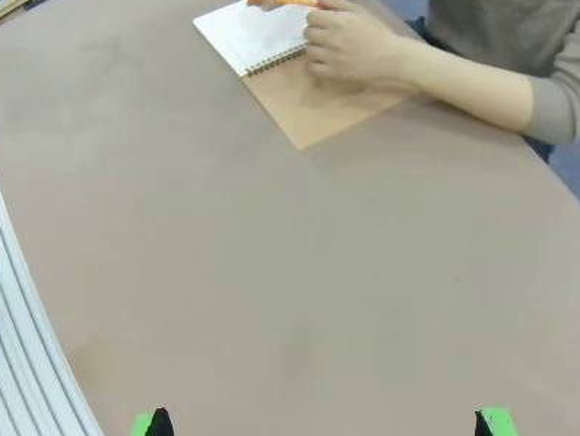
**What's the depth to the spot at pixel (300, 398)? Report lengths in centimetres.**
48.2cm

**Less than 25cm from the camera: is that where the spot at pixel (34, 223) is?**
no

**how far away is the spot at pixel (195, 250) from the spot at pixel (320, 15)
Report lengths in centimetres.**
30.7cm

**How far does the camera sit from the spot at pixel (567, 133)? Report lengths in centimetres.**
61.7cm

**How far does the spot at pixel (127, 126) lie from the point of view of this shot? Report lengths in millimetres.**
641mm

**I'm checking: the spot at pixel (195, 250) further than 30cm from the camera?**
yes

